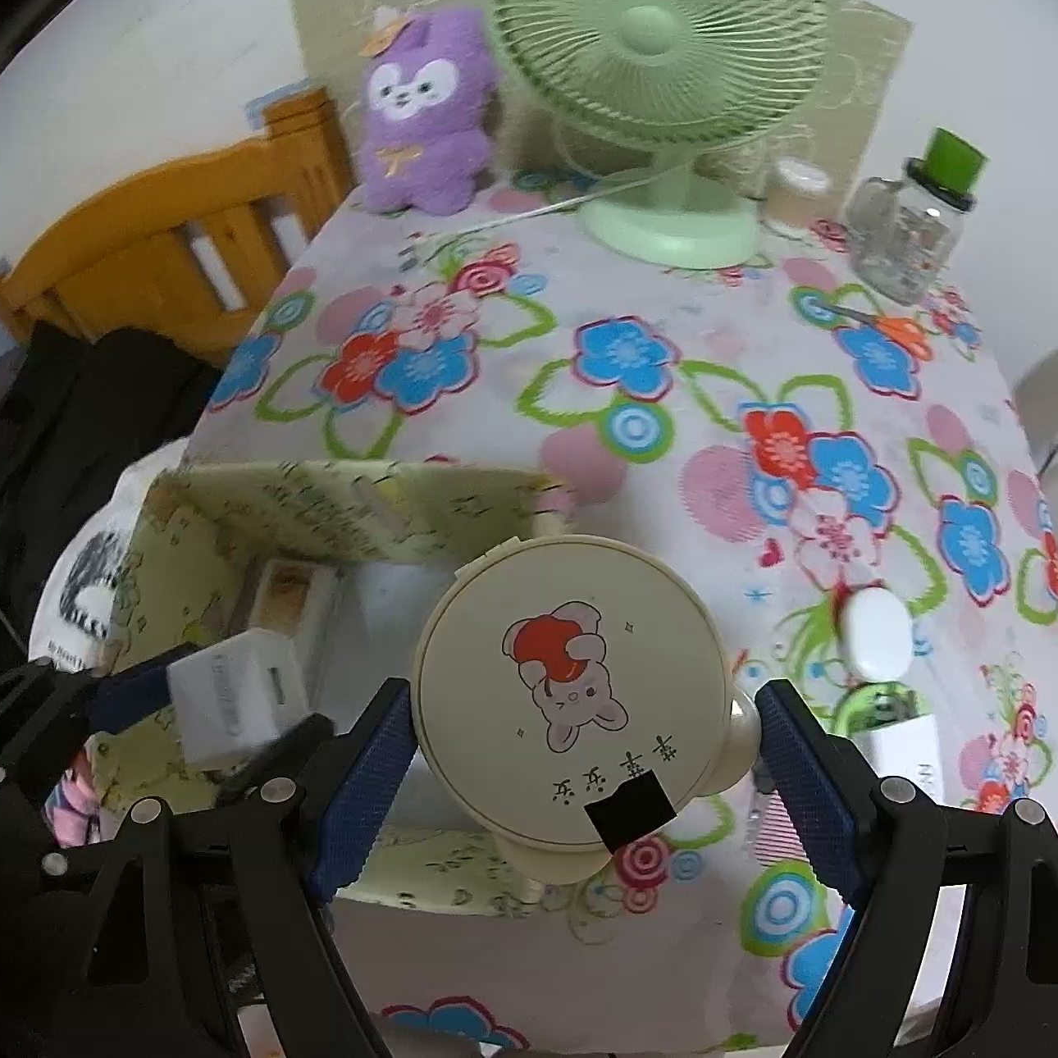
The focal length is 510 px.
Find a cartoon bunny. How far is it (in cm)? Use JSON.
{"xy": [558, 649], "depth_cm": 11.2}
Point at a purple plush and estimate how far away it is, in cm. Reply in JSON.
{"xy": [426, 148], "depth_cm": 32.8}
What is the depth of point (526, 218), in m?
0.40
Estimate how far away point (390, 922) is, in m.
0.20
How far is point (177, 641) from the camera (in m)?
0.18
